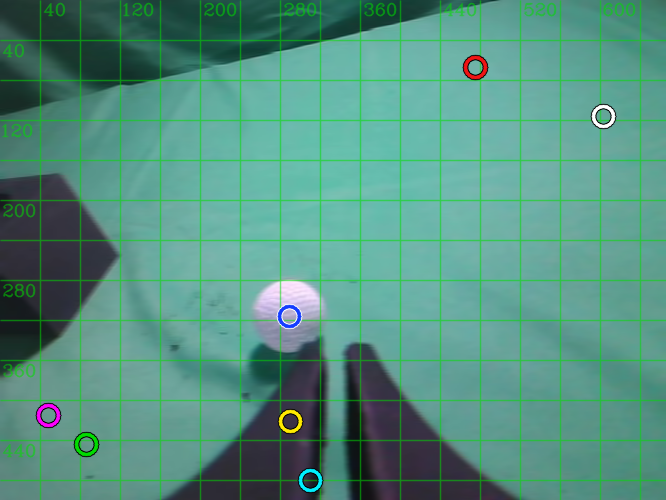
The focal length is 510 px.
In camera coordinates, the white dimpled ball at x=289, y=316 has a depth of 26.5 cm.
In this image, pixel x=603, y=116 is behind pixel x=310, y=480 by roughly 31.3 cm.
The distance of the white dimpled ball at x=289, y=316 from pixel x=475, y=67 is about 34.4 cm.
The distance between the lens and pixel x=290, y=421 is 8.1 cm.
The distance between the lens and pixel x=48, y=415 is 30.1 cm.
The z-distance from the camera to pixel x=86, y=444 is 27.8 cm.
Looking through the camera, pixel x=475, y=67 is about 49.4 cm away.
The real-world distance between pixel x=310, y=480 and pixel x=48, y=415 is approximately 29.4 cm.
